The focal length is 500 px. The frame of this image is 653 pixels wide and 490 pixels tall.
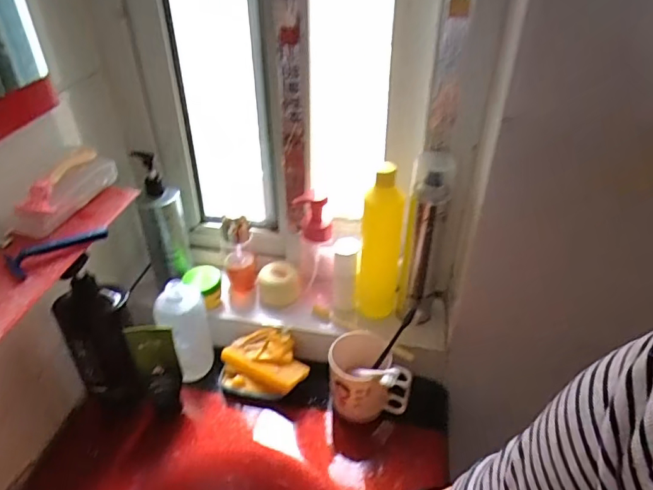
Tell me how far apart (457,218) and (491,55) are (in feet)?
0.707

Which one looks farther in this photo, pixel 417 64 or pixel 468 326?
pixel 468 326

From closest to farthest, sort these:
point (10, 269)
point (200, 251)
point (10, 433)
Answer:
1. point (10, 269)
2. point (10, 433)
3. point (200, 251)

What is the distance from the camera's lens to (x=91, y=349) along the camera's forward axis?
0.621m

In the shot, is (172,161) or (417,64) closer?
(417,64)

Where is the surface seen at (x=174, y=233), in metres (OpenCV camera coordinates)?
(-0.237, -0.017, 0.770)

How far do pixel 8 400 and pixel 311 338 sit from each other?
15.84 inches

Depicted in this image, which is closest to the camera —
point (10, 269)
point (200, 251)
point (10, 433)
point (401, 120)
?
point (10, 269)

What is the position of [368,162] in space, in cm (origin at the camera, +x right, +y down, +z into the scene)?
(11.4, -22.8, 139.5)

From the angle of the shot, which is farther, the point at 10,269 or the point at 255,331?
the point at 255,331

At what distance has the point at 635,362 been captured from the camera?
236 millimetres

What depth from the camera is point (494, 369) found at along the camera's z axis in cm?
81.3

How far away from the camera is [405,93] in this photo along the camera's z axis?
706 millimetres

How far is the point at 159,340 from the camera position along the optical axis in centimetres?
63.5

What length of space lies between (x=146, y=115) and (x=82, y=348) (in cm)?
34.6

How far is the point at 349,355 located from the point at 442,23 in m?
0.438

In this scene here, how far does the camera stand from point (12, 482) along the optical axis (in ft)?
1.964

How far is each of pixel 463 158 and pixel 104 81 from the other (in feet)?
1.690

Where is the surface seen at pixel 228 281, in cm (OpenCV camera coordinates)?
(-16.4, 6.1, 83.0)

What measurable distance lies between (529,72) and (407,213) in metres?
0.240

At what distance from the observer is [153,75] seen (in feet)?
2.272

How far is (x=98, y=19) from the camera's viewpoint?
648 millimetres

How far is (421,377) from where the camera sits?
74.9 cm
